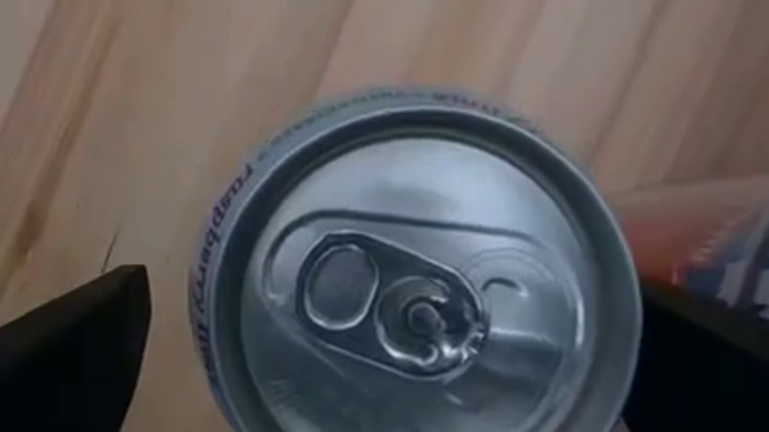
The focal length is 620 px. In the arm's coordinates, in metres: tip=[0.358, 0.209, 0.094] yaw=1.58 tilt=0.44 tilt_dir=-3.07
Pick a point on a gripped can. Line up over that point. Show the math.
Gripped can: pixel (415, 297)
Spot straight below the gripper: (360, 293)
Offset right in the image ~ 0.005 m
Offset up in the image ~ 0.002 m
Image right, in the arm's axes = (cos(yaw), sin(yaw)) = (cos(1.58), sin(1.58)) = (-0.009, 1.000)
Image up, in the arm's axes = (-sin(yaw), cos(yaw)) = (-1.000, -0.009)
Move = offset right * image right + offset up * image up = 0.005 * (-0.009, 1.000) + 0.002 * (-1.000, -0.009) = (-0.002, 0.005) m
Goal = tip + move = (0.358, 0.209) + (-0.002, 0.005) = (0.356, 0.214) m
Distance to move = sqrt((-0.002)**2 + 0.005**2) = 0.005 m
Lined up before the move (within 0.02 m)? 0.005 < 0.02, so yes
